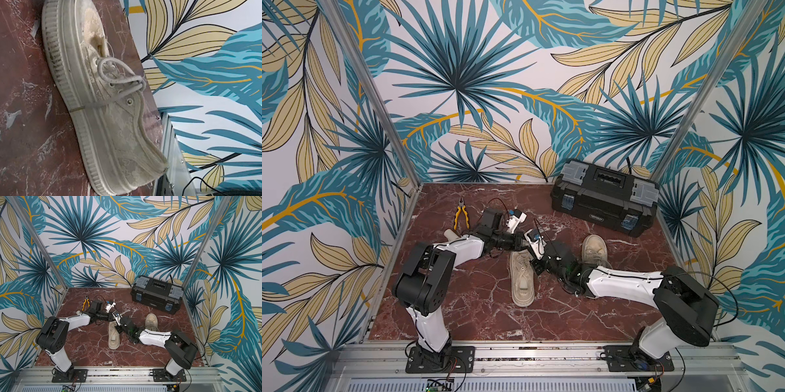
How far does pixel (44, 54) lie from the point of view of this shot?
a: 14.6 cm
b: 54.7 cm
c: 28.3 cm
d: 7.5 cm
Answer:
c
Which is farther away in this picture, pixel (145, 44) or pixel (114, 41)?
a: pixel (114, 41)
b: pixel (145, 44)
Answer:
b
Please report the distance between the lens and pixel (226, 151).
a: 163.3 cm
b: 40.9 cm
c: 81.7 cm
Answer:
c
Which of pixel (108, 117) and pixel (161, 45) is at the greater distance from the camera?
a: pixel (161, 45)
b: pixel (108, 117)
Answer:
a
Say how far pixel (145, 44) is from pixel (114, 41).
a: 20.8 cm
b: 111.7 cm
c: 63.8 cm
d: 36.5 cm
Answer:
a
